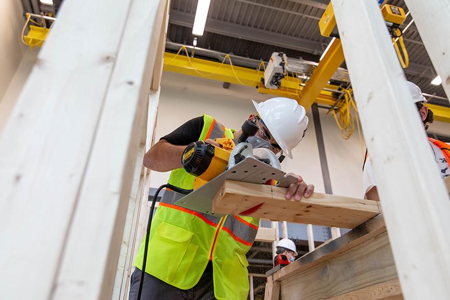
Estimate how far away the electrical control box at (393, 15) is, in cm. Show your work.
Opposite edges: (381, 10), (406, 17)
Actual size ≈ 26.5 cm
Apparent size = √((406 − 381)² + (17 − 10)²) = 26 px
Focal length ≈ 310 px
Distance = focal length × actual size / apparent size = 310 × 26.5 / 26 = 316.0 cm
